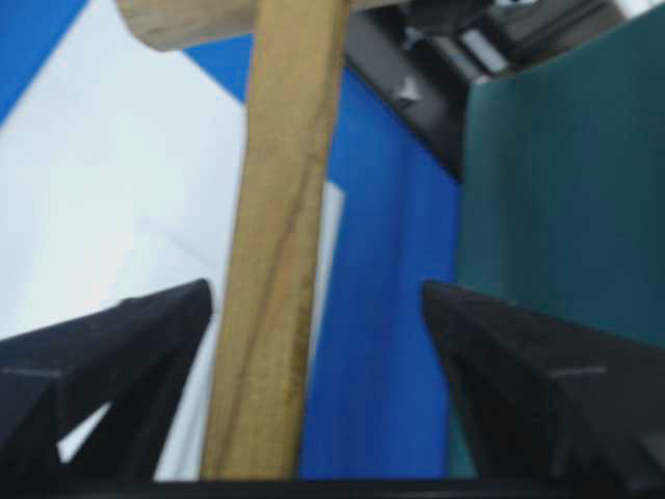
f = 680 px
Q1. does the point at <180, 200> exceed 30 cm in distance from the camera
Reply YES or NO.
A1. YES

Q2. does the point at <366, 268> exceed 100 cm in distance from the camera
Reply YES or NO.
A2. NO

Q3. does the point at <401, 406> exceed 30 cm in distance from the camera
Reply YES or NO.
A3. YES

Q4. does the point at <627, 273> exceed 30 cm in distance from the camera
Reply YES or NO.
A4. YES

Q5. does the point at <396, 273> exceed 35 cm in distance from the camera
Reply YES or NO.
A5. YES

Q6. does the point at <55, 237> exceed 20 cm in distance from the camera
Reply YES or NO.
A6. YES

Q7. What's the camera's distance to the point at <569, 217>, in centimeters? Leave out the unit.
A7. 46.5

